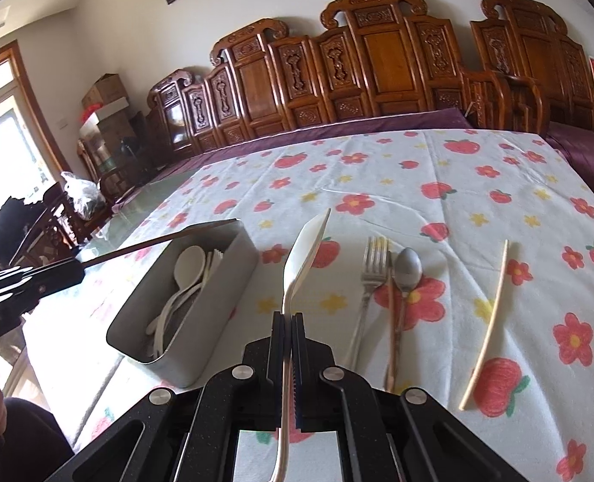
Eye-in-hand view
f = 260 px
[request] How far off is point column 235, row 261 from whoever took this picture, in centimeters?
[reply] That's 28.9 cm.
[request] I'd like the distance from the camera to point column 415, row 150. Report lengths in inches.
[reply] It's 18.0 in away.
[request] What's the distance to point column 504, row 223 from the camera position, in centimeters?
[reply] Around 24.9 cm.
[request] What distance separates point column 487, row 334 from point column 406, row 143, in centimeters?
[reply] ~43.7 cm
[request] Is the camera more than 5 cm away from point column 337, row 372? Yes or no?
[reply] Yes.
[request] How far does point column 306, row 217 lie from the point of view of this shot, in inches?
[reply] Close to 15.0 in.
